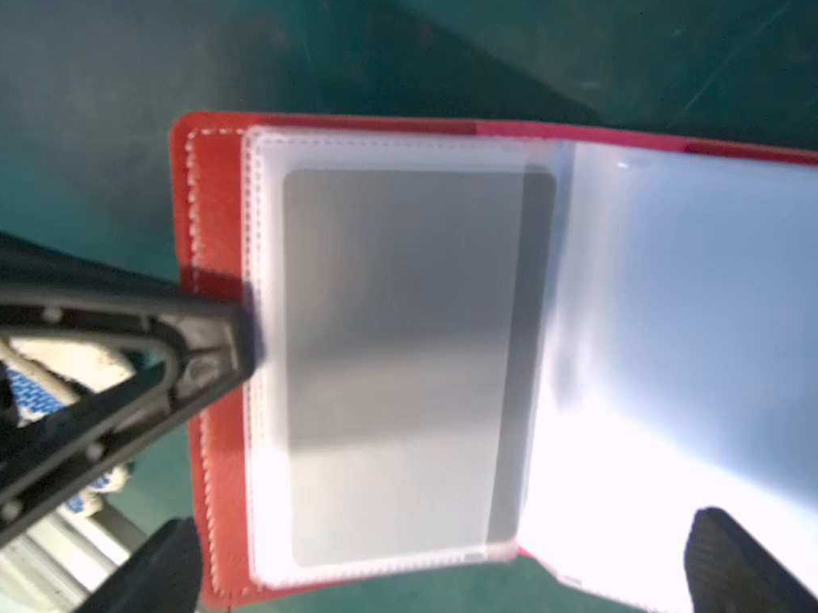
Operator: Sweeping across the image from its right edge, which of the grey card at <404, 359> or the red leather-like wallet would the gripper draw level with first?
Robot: The grey card
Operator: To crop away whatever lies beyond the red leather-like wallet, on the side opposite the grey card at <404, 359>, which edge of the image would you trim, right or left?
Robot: Left
